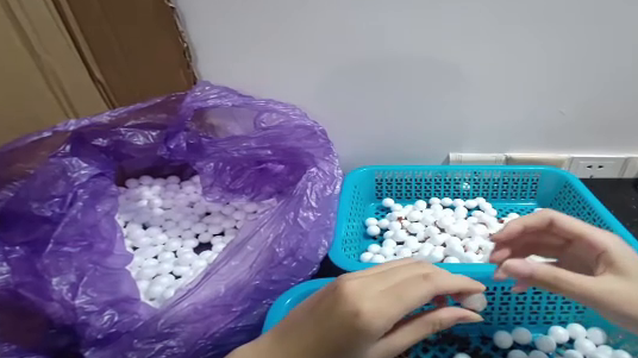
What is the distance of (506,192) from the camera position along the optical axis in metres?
0.47

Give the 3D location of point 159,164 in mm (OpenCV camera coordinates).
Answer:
(-185, -26, 511)

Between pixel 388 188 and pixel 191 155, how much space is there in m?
0.23

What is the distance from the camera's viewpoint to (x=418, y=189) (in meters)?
0.48

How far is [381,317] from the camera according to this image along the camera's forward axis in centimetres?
20.4

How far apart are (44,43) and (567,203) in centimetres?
62.3

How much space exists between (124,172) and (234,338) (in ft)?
1.02

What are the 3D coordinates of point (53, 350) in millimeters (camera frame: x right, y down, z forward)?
(-194, 170, 361)

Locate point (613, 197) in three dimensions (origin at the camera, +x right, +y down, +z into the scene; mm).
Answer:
(413, 39, 474)

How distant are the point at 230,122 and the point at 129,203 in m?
0.17

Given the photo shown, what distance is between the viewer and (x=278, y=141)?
1.286 ft

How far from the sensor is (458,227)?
16.15 inches

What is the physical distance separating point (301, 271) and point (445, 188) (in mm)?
246

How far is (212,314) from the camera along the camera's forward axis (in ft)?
0.99

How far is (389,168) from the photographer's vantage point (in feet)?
1.59

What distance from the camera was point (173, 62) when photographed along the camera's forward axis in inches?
18.26

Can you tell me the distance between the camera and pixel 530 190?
0.46m

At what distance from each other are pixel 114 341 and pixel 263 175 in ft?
0.74
